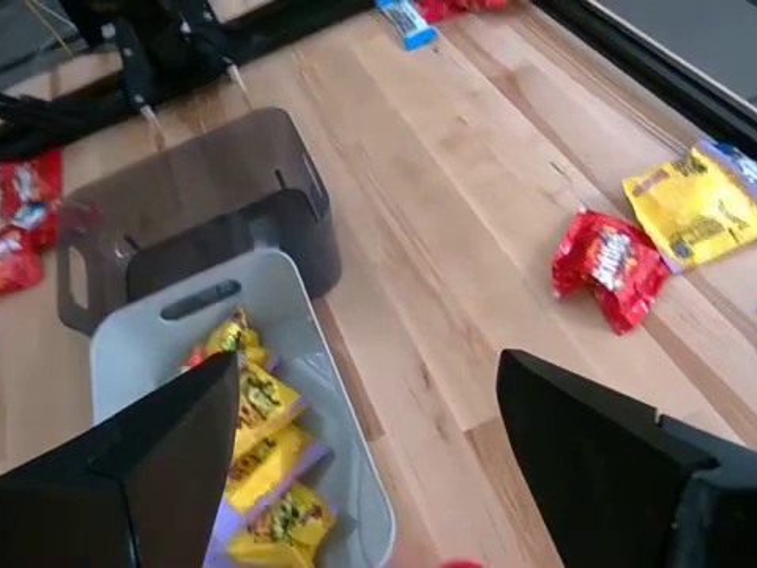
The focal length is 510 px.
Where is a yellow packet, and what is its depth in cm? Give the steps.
Location: (701, 215)
Opposite edges: (645, 231), (742, 184)
Size in pixels = √((742 − 645)² + (231 − 184)²) = 108 px
True size ≈ 7.0 cm
Depth = focal length × true size ÷ size in pixels = 510 × 7.0 ÷ 108 = 33.1 cm
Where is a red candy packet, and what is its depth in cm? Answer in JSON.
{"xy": [609, 261], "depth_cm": 33.6}
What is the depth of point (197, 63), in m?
0.570
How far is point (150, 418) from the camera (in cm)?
7.3
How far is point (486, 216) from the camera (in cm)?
39.8
